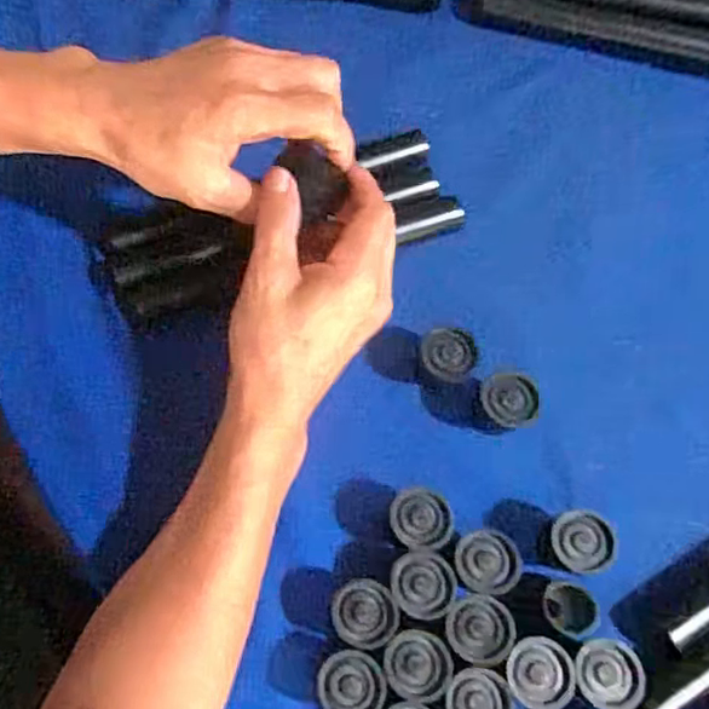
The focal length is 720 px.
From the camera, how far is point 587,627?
0.415m

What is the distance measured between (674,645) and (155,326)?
35.9 cm

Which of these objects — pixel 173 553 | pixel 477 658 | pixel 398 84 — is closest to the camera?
pixel 173 553

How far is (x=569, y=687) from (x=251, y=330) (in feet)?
0.821

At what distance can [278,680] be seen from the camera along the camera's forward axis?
399mm

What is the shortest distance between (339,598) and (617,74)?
43.2 centimetres

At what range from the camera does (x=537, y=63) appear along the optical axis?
0.579 metres

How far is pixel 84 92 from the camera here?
363 mm

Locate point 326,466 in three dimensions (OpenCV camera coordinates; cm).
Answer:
(-2.1, 6.9, 44.4)

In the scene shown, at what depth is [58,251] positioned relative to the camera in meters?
0.481

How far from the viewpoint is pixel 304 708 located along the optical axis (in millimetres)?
395

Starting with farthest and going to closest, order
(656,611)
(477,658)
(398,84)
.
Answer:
(398,84) → (656,611) → (477,658)

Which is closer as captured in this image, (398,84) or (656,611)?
(656,611)

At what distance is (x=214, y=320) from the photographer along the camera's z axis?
0.476 metres

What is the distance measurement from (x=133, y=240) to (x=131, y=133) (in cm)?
10.7

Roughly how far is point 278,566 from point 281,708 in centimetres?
7.7

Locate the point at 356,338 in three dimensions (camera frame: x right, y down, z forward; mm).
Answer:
(-3, -8, 386)

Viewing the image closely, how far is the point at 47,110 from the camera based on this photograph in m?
0.357

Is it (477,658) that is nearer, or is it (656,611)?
(477,658)

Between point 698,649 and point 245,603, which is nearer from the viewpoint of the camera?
point 245,603

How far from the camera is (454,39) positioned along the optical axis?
1.878 feet

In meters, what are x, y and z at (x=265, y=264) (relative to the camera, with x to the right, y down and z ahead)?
(-0.049, -0.046, 0.374)

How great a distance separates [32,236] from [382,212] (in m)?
0.254
